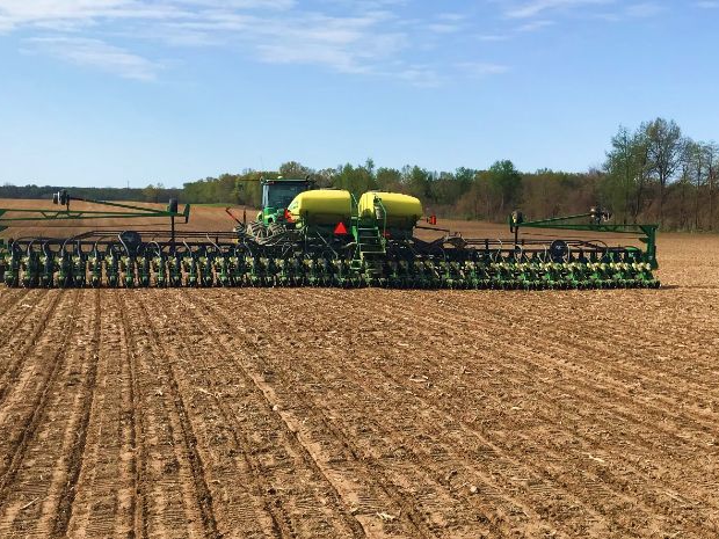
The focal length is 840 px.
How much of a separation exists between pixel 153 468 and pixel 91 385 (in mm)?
2545

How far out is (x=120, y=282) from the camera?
16655 mm

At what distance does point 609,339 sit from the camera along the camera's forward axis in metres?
10.8

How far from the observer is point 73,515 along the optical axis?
15.0 ft

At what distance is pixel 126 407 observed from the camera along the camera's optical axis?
685cm

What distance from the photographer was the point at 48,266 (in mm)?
15929

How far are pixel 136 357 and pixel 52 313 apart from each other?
383 cm

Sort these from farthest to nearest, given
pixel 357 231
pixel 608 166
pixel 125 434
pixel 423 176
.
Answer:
pixel 423 176 > pixel 608 166 > pixel 357 231 > pixel 125 434

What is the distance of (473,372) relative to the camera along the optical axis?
337 inches

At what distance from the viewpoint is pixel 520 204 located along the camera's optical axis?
72159mm

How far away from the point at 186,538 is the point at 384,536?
1.02 meters

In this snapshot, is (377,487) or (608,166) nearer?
(377,487)

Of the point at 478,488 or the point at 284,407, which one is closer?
the point at 478,488

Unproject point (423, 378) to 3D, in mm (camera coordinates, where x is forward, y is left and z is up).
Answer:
(8262, -629, -1066)

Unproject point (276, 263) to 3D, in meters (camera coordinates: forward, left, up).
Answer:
(16.46, 1.62, 0.11)

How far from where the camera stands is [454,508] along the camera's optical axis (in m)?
4.79

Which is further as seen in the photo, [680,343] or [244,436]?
[680,343]

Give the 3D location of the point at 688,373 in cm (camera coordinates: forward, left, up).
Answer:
(864, -336, -107)

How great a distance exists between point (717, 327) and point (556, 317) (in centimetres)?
225

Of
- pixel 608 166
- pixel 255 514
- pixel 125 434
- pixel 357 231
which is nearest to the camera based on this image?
pixel 255 514

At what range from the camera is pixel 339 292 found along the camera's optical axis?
15646 mm

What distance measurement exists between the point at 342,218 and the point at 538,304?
4.93 metres

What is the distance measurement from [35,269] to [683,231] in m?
47.8
